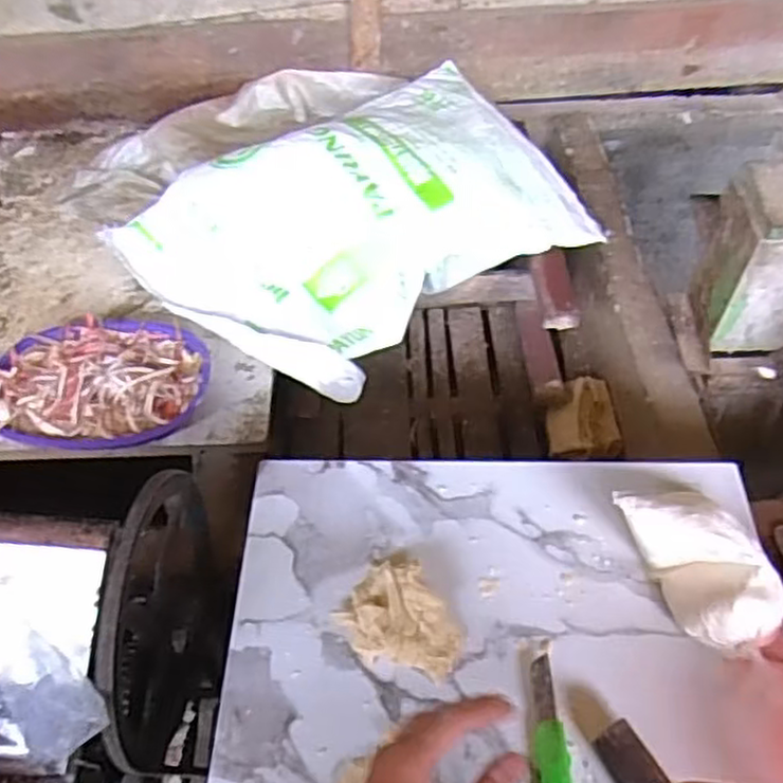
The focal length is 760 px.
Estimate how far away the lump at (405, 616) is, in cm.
66.5
